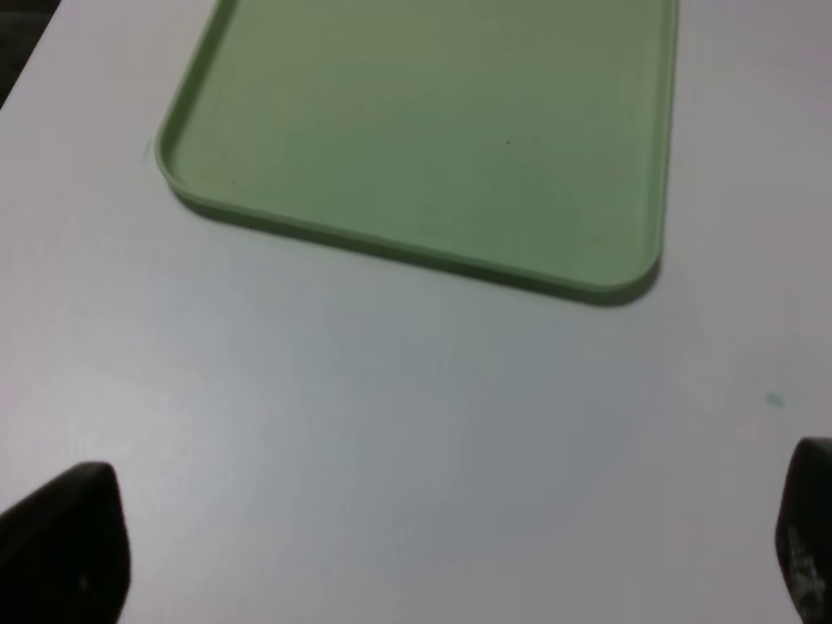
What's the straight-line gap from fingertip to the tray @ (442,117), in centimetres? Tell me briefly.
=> Distance is 36.5cm.
